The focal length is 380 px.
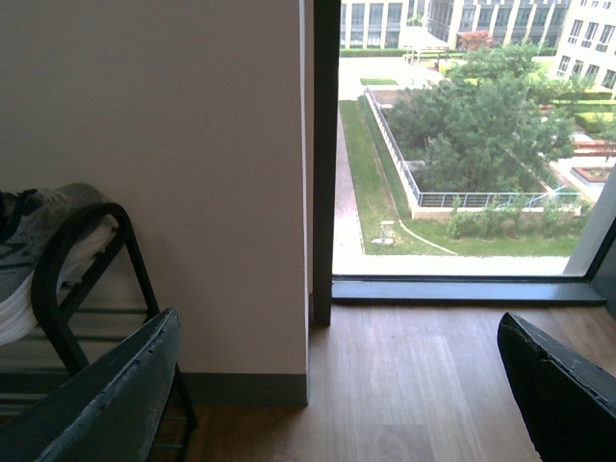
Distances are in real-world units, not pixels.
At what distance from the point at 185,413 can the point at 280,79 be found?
0.739m

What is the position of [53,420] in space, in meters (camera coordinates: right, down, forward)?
(-0.041, 0.030, 0.062)

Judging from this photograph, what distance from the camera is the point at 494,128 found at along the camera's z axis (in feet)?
2.906

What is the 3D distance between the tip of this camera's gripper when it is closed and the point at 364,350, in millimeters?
954

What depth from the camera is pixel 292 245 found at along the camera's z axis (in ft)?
2.057

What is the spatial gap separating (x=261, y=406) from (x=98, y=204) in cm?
59.9

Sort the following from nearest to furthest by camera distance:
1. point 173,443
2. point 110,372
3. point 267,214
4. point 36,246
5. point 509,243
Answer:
point 110,372 → point 36,246 → point 267,214 → point 173,443 → point 509,243

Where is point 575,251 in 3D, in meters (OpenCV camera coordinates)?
(0.767, 0.047, 1.091)

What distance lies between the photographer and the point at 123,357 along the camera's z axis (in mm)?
77

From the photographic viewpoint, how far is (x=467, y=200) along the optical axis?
100.5cm

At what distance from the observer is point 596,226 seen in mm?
1057

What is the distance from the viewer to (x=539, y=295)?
1.146 m

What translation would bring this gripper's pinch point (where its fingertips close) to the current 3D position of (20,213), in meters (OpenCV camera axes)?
(-0.320, -0.047, 0.312)

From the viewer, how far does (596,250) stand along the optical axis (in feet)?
3.611

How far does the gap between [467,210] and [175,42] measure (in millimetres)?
829

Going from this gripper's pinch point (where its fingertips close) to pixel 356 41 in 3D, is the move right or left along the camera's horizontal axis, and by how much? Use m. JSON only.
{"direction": "right", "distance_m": 0.088}

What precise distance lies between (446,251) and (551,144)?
37.3 cm

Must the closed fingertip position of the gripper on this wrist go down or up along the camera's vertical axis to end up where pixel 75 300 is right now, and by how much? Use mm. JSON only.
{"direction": "down", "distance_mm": 52}

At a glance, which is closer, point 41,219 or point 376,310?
point 41,219

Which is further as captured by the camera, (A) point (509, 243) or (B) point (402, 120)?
(A) point (509, 243)

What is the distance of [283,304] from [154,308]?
0.221m

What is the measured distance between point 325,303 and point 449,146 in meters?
0.499

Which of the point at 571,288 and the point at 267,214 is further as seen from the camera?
the point at 571,288

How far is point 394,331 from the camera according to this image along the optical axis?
1055mm

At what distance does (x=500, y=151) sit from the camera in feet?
3.013

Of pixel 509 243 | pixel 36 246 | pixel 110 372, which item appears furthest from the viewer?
pixel 509 243

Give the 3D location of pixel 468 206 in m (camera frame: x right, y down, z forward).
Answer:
(0.425, -0.077, 1.015)
